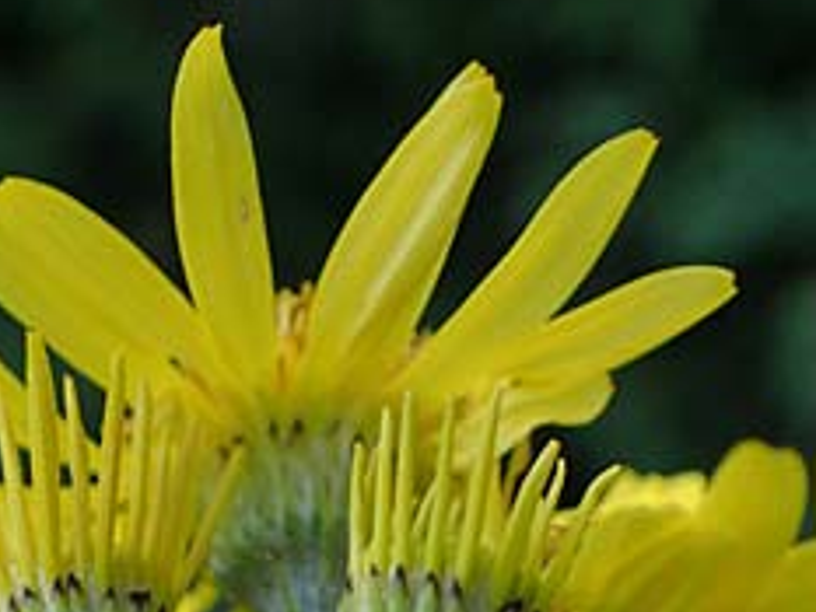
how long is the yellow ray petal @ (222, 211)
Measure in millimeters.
14

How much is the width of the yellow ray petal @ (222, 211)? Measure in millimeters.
3

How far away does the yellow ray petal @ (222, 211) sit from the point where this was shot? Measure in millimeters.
139

